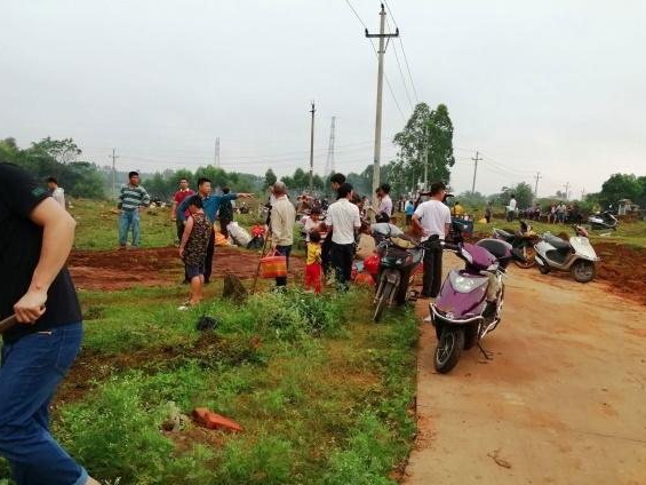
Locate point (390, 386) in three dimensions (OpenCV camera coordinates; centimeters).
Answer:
(59, 124, 485)

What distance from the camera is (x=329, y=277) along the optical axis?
8.63 metres

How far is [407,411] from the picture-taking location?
4432 mm

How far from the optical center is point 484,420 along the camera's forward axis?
435 centimetres

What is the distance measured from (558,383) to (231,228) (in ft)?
36.3

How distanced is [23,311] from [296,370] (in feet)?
9.83

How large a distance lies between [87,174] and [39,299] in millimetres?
76422

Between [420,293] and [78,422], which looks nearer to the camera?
[78,422]

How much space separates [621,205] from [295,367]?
1784 inches

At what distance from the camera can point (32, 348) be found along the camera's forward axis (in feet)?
7.76

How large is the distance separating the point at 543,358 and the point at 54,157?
70.8 metres

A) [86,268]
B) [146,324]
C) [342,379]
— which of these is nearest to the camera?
[342,379]

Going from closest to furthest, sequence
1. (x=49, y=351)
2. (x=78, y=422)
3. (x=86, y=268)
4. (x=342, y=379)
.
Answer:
(x=49, y=351) < (x=78, y=422) < (x=342, y=379) < (x=86, y=268)

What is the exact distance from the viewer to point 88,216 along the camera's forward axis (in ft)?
83.2

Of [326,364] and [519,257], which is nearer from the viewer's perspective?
[326,364]

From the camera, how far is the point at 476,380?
521cm

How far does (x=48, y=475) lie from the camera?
2442mm

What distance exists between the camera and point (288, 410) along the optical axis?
4.19 m

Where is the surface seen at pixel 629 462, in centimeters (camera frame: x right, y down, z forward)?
(206, 148, 373)

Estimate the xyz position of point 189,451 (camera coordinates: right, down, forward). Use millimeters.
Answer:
(-824, 1286, 3466)

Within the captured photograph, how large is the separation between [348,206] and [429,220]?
45.9 inches

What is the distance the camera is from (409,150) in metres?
50.5
